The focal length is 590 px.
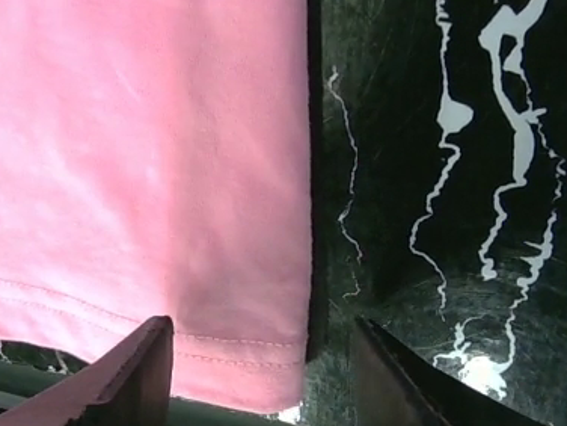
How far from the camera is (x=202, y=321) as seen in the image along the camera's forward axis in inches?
6.19

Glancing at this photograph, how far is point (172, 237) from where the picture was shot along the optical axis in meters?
0.151

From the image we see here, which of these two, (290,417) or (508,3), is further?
(290,417)

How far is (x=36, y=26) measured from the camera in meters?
0.144

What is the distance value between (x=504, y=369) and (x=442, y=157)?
0.193 ft

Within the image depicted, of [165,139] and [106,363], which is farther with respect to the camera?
[165,139]

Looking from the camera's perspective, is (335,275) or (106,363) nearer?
(106,363)

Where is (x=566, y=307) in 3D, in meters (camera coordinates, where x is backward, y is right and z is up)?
(-0.137, 0.065, -0.022)

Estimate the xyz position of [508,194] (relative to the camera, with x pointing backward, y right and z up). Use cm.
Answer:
(-13.0, 4.9, 0.4)

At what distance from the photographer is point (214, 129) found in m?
0.138

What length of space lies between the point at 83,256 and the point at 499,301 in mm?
112

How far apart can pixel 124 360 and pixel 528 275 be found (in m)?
0.092

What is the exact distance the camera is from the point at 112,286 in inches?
6.51

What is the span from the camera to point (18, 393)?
228 mm

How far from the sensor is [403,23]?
122 millimetres

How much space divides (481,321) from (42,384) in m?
0.165

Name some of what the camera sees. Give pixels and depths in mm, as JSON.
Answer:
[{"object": "pink t-shirt", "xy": [50, 114], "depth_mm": 152}]

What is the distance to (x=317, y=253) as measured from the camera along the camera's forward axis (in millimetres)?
152
